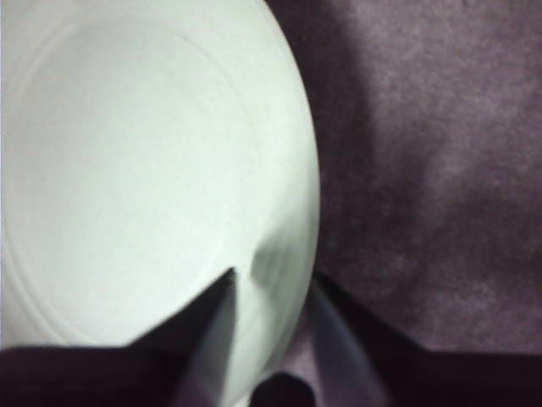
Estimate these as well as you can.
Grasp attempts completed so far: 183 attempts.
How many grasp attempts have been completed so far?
So far, 183 grasp attempts have been completed.
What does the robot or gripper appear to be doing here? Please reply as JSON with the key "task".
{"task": "positioning the gripper at the edge of a plate, possibly to grasp it"}
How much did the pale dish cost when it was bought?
The photo can't tell me what the dish cost.
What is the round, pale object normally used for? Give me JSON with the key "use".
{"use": "serving or holding food"}
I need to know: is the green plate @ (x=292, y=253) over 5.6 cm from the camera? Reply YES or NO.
YES
